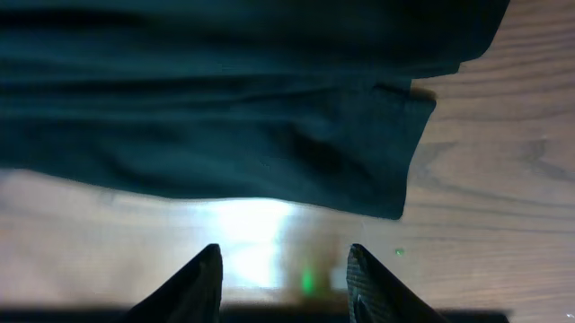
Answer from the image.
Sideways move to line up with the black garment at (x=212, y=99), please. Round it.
Left: 4 cm.
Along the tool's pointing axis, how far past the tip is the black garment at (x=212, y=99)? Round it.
10 cm.
